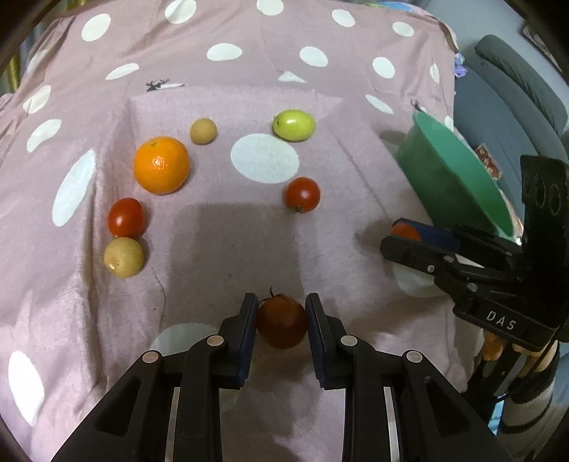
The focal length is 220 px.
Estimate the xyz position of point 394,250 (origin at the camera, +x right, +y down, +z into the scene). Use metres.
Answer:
(0.073, 0.005, 0.130)

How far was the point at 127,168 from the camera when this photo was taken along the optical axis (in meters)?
0.144

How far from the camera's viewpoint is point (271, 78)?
27.1cm

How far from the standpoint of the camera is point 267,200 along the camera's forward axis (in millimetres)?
179

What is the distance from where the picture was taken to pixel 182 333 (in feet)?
0.386

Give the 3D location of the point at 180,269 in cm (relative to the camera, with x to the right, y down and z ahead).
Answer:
(-6.8, 1.8, 13.6)

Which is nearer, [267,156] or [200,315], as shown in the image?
[200,315]

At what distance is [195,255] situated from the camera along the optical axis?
143mm

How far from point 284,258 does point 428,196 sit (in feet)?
0.524

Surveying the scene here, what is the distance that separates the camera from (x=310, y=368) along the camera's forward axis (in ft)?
0.325

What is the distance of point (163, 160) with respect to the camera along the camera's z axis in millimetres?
129

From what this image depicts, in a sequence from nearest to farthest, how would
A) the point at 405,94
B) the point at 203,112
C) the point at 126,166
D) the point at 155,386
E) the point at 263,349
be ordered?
the point at 155,386
the point at 263,349
the point at 126,166
the point at 203,112
the point at 405,94

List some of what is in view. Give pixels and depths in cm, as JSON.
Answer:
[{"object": "polka-dot cloth", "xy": [221, 227], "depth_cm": 15.7}]

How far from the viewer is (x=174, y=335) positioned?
0.115 meters

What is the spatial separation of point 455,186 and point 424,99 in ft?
1.661

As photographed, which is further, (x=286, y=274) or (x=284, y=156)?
(x=284, y=156)

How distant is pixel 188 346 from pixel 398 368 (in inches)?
4.50

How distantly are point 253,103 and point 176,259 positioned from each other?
0.189m
